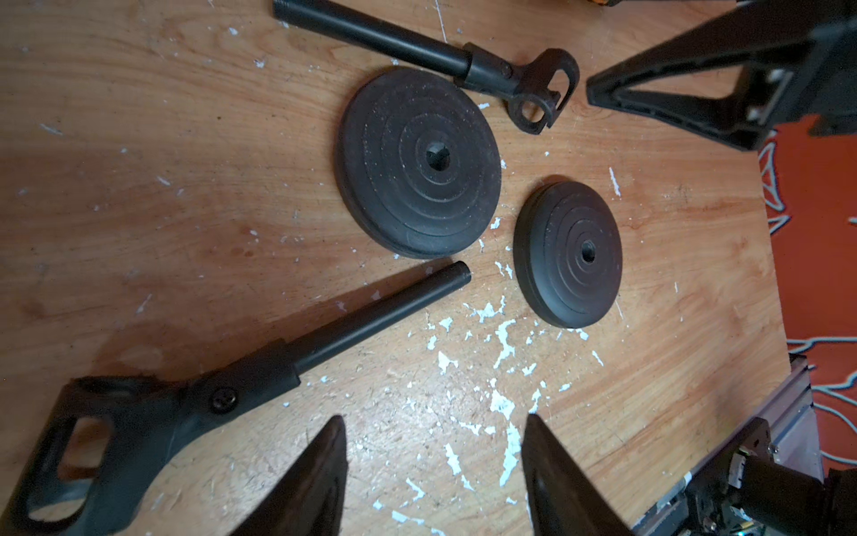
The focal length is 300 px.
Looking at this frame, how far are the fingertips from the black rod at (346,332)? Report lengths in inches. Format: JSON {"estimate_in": 3.0}
